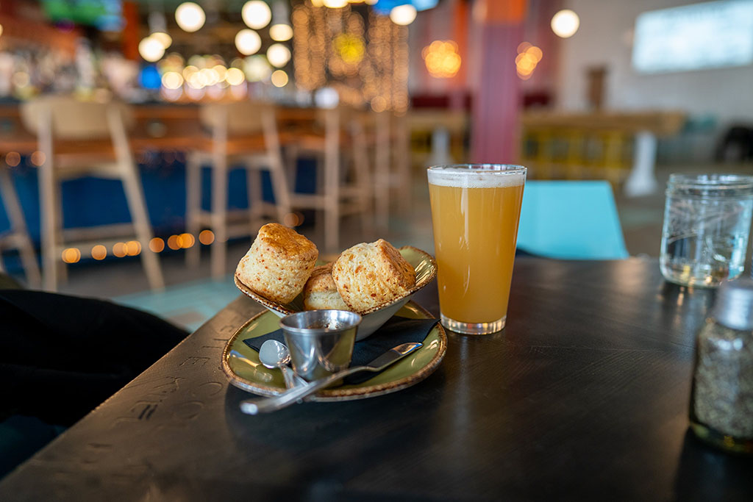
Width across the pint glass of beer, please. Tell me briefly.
Best guess: 75 mm.
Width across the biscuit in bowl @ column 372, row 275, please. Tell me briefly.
Best guess: 70 mm.
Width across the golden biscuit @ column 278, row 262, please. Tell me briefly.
Best guess: 65 mm.
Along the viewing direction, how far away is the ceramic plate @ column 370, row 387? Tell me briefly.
It's roughly 528 mm from the lens.
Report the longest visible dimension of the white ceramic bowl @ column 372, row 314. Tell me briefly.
Around 167 mm long.
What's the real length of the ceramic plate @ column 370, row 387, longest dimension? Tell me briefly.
Somewhere around 173 mm.
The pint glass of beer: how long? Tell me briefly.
I make the pint glass of beer about 158 mm.
